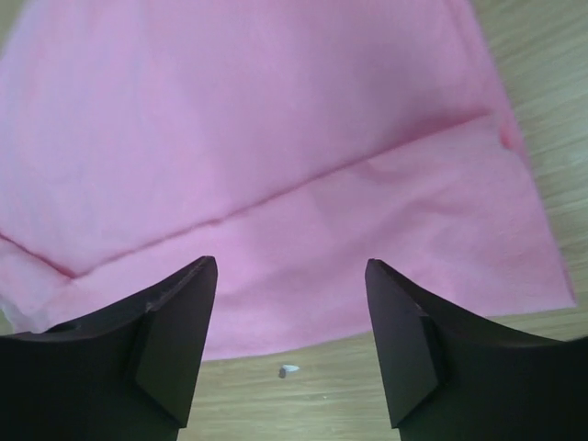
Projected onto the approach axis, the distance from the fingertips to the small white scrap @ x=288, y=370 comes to 0.014 m.
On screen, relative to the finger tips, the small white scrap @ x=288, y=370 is lower.
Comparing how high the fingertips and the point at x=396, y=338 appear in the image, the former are higher.
